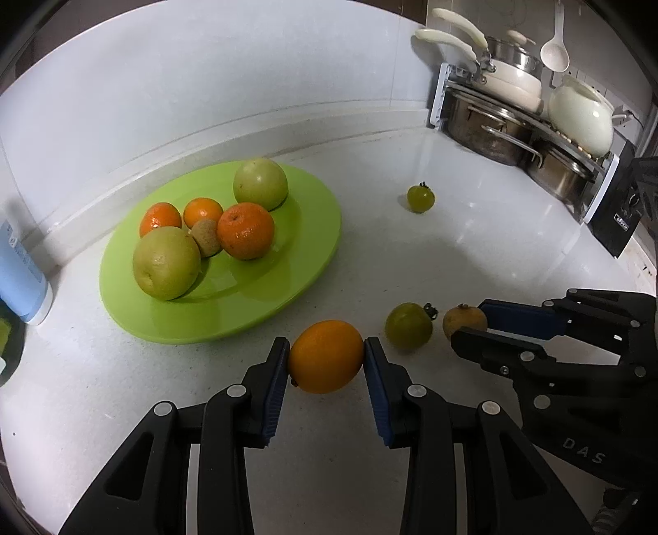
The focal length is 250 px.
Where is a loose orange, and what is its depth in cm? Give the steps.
Location: (325, 356)
Edges: (322, 320), (328, 393)
Size in pixels = sqrt((328 - 322)^2 + (393 - 320)^2) = 73 px
Actual size ≈ 3.3 cm
Distance = focal length * actual size / size in pixels = 250 * 3.3 / 73 = 11.3 cm
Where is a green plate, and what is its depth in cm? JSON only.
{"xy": [304, 255], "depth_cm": 17.2}
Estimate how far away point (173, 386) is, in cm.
12.3
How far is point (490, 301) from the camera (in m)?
0.131
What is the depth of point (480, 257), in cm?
20.2
